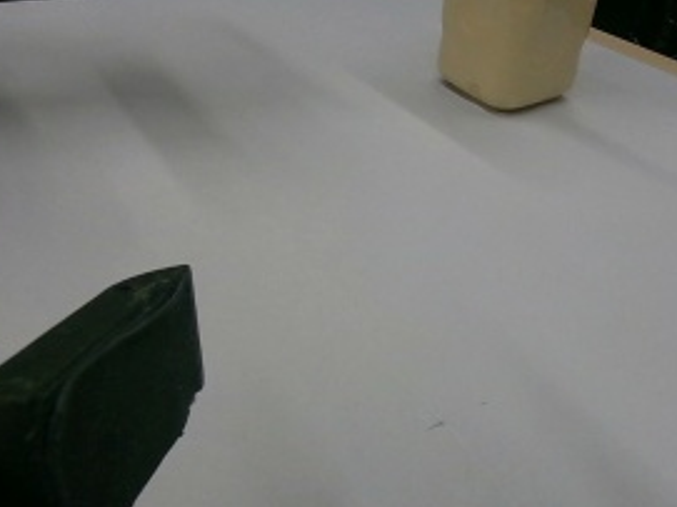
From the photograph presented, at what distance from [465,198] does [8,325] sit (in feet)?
0.683

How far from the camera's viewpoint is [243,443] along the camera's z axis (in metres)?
0.177

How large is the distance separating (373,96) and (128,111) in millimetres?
160

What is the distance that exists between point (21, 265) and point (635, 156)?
0.334 meters

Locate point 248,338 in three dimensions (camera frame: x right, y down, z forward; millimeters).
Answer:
(-33, 32, 212)

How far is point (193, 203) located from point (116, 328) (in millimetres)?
217

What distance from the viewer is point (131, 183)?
0.297m

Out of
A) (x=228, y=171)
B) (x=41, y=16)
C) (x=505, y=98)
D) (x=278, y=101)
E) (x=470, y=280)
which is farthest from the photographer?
(x=41, y=16)

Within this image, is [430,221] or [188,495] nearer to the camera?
[188,495]

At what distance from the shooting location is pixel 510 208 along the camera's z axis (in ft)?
0.906

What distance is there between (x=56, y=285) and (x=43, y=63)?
0.259 metres

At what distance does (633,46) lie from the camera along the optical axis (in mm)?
485

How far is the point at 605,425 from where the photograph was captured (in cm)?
17.5

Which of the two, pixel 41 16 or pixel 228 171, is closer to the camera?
pixel 228 171

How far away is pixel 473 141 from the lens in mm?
335

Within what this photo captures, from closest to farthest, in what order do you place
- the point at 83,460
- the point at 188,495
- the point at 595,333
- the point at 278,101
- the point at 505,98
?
the point at 83,460, the point at 188,495, the point at 595,333, the point at 505,98, the point at 278,101

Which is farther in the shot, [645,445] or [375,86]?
[375,86]

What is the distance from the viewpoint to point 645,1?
5.521 ft

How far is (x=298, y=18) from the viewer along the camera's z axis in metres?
0.518

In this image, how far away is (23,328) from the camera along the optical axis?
219mm

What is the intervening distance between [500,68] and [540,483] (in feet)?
0.849

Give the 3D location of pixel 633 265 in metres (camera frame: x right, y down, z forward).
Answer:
(0.138, 0.006, 0.239)

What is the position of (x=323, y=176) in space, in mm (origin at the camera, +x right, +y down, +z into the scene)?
(-7, -42, 302)
